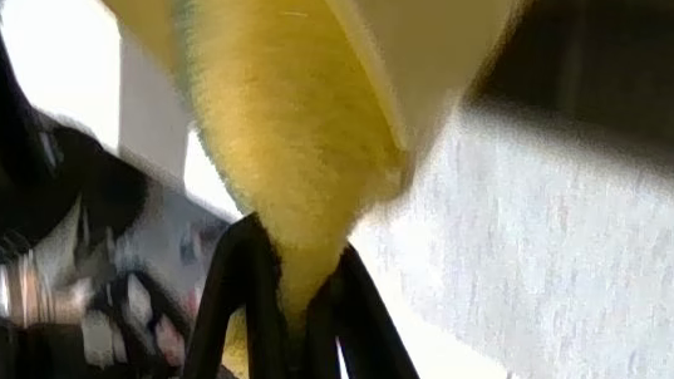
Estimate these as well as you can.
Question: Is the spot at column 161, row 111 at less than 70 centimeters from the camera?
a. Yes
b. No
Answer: a

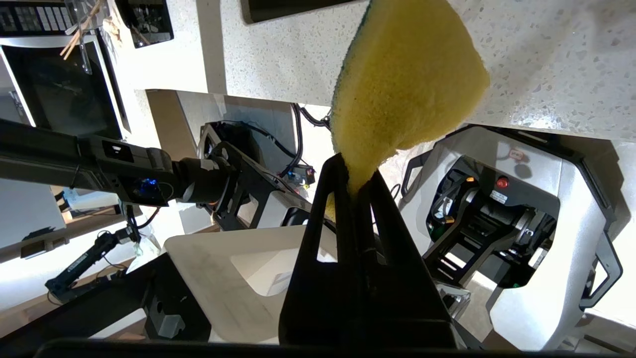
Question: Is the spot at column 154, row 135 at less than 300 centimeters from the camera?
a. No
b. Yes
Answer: b

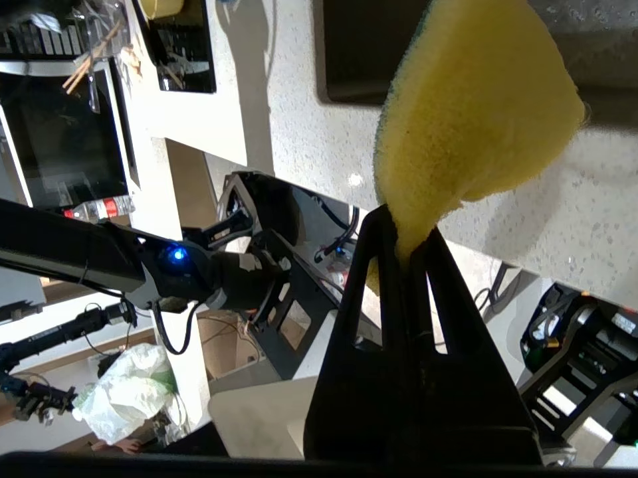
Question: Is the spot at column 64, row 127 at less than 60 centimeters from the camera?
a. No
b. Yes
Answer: a

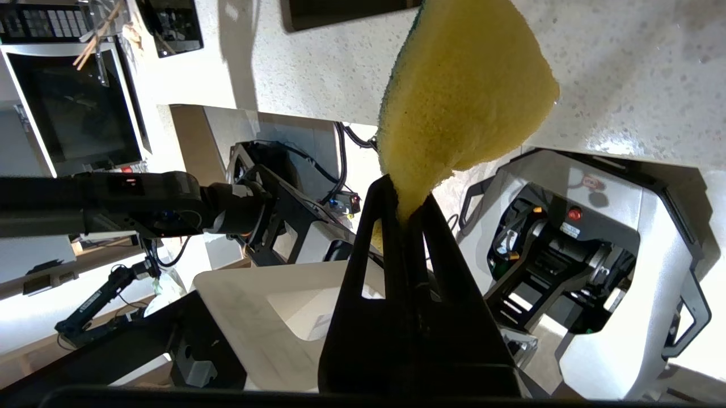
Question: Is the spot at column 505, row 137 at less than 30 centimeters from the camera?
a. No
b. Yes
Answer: b

